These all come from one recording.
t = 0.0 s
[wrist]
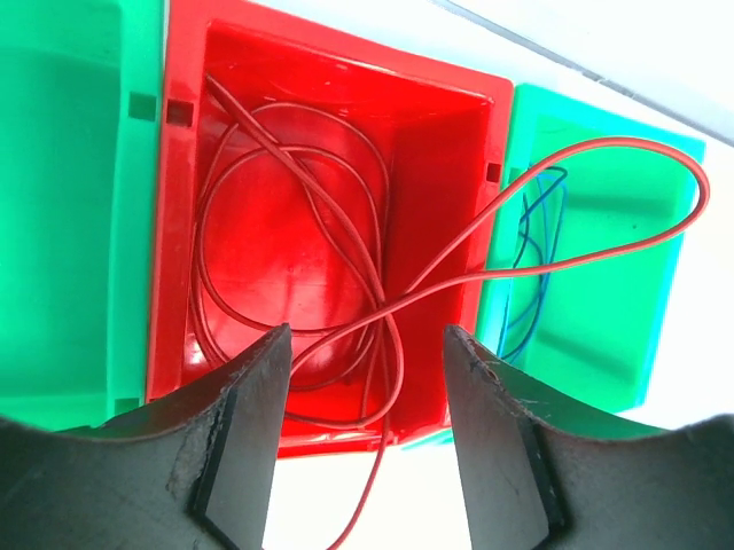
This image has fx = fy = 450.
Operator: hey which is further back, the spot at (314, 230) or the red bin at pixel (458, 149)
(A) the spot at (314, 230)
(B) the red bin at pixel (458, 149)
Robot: A
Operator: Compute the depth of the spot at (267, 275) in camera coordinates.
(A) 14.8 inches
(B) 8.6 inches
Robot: B
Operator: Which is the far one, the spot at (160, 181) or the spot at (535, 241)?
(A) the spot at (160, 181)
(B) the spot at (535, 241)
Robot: B
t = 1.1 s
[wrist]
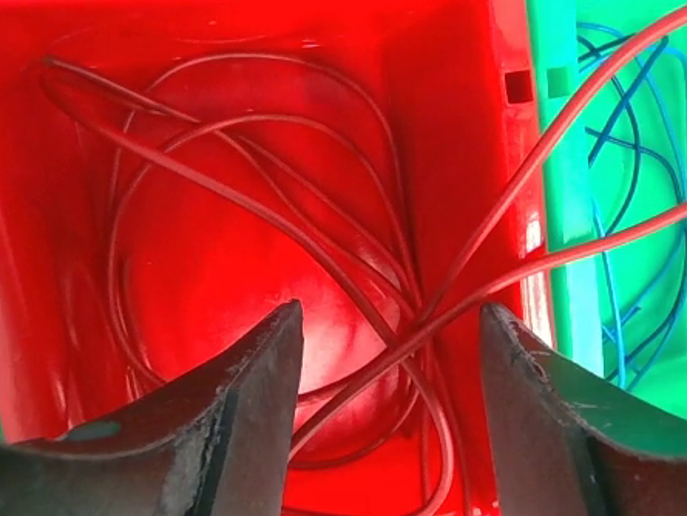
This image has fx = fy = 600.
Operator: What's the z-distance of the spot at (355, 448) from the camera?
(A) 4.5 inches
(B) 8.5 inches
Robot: B
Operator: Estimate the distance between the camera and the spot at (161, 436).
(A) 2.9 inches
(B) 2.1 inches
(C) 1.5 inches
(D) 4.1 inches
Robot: A
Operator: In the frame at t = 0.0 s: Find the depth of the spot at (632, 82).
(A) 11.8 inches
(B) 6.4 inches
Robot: A
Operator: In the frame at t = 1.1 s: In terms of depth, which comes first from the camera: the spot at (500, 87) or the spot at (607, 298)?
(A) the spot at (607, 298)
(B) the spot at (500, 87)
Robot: B
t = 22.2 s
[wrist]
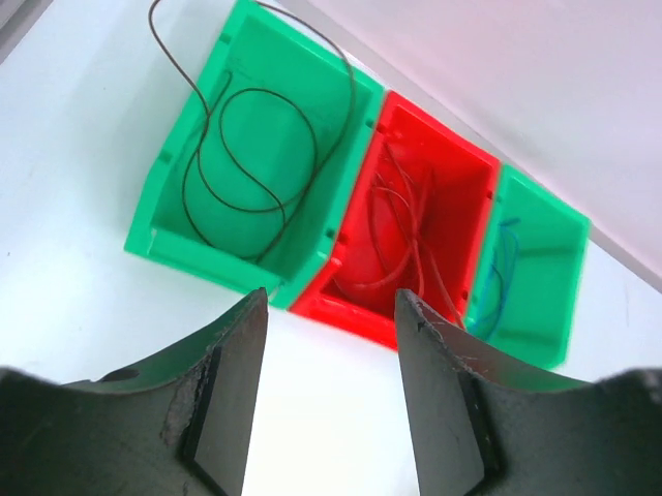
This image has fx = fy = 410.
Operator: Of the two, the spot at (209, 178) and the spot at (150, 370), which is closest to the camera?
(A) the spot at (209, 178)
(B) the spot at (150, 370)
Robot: B
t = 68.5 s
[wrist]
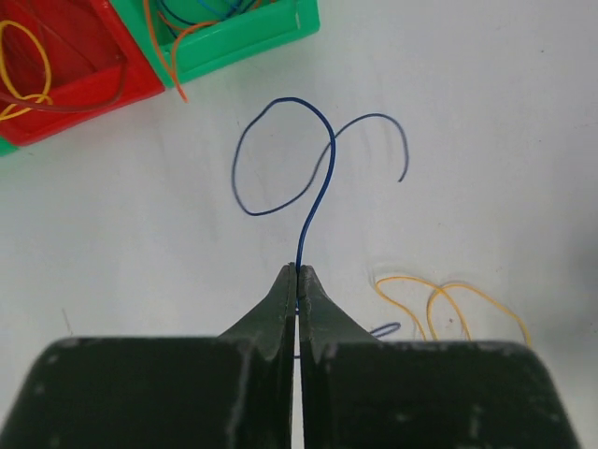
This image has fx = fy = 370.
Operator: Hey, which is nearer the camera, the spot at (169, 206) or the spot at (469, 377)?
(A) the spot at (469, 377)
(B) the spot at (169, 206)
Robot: A
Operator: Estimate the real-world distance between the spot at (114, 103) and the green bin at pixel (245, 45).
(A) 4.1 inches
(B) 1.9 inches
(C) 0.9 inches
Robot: A
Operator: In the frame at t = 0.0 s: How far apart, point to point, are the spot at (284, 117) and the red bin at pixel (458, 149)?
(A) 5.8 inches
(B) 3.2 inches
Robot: B
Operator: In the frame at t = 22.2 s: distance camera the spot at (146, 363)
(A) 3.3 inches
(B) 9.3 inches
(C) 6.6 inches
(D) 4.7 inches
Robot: A
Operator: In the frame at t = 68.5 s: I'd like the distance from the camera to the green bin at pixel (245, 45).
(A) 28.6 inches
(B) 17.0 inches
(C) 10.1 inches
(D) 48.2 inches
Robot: C
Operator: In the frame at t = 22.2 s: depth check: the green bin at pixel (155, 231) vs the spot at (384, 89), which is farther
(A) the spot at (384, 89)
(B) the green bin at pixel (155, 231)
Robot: A
